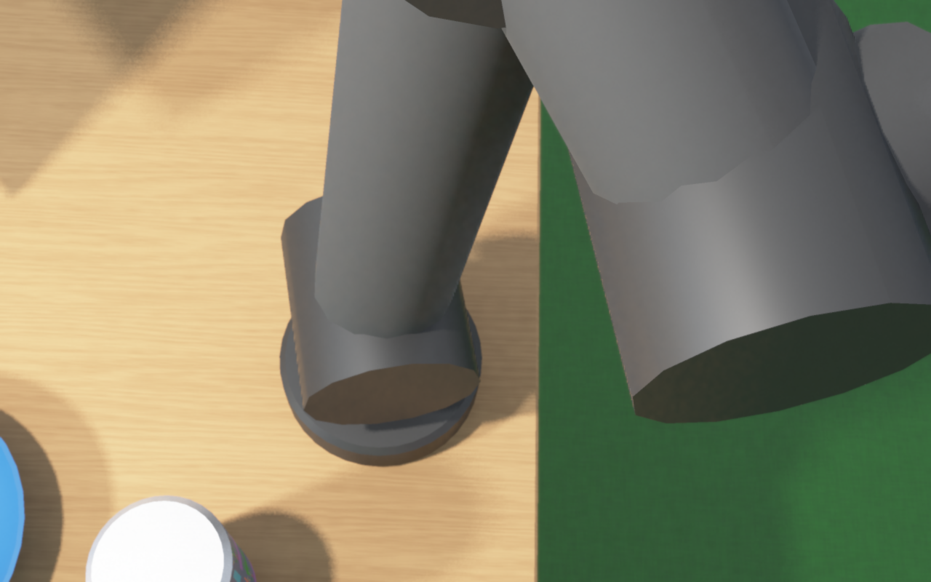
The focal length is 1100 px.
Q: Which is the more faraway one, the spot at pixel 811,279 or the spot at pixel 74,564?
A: spot at pixel 74,564
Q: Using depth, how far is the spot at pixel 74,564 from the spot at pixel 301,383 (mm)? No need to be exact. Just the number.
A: 200
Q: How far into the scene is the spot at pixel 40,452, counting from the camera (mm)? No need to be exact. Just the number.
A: 691
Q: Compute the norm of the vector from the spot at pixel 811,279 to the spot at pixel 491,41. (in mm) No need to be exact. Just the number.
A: 125
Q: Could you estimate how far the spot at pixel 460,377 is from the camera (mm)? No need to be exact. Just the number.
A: 591
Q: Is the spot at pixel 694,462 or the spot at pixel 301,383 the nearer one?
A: spot at pixel 301,383
